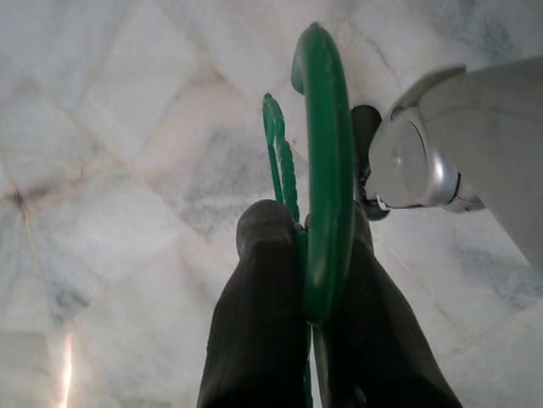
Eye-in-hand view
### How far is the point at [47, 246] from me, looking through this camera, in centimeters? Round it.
71 centimeters

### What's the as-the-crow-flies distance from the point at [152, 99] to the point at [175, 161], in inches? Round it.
4 inches

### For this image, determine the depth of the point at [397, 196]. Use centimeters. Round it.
32 centimeters

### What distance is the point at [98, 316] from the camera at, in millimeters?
745 millimeters

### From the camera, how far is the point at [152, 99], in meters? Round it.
0.59 meters

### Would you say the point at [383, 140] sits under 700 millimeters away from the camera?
yep

